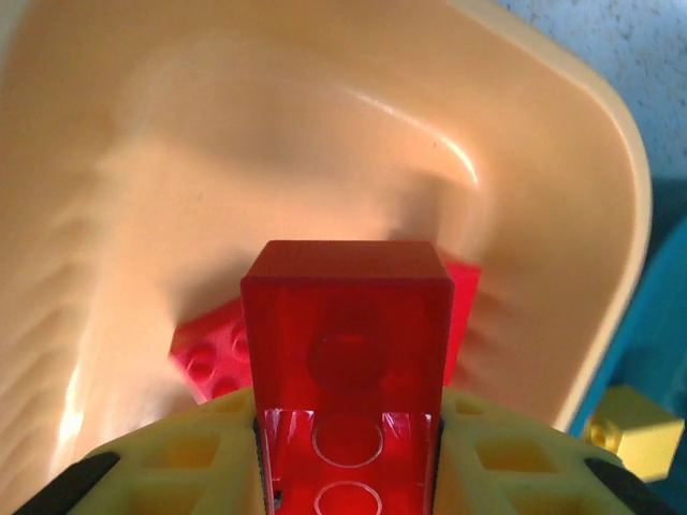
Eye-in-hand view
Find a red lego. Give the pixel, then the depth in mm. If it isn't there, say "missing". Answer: column 344, row 323, 65 mm
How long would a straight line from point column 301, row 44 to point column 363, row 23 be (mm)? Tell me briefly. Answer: Around 25 mm.
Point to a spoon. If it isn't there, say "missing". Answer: missing
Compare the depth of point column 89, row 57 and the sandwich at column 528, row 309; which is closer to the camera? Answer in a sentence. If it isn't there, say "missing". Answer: missing
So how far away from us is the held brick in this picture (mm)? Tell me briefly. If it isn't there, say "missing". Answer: About 67 mm.
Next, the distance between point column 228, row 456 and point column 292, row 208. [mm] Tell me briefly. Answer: Best guess: 101 mm.
